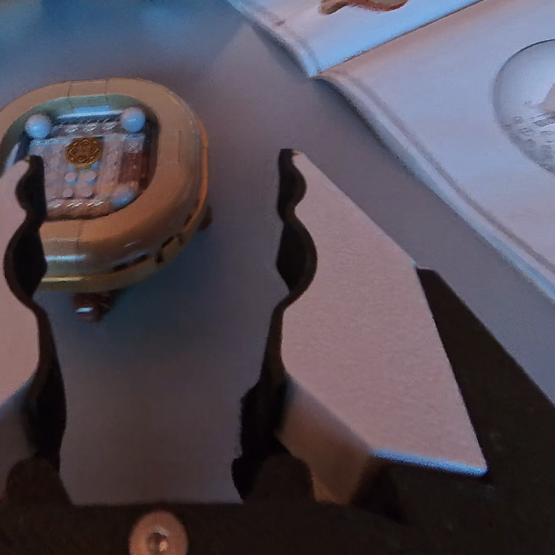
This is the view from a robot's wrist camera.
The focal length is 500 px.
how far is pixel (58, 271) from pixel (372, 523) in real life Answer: 0.130 meters
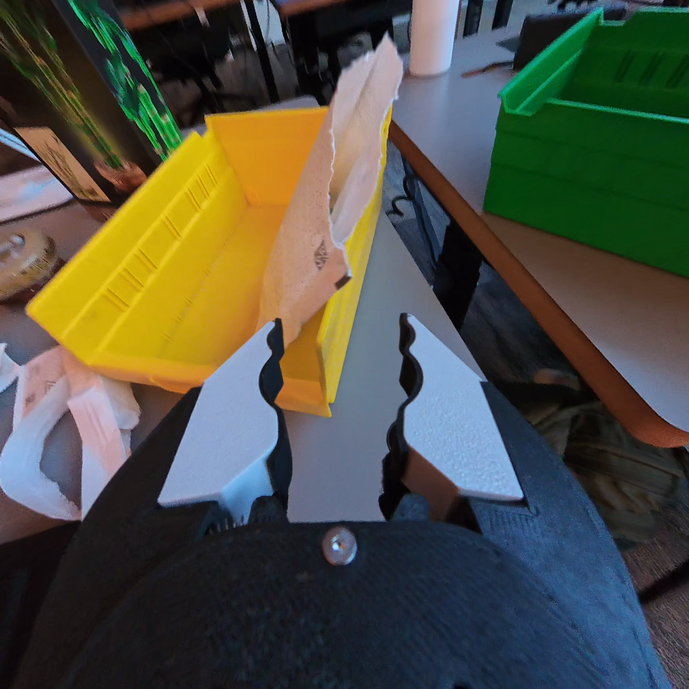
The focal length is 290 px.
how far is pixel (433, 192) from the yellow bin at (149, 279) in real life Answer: 0.352 meters
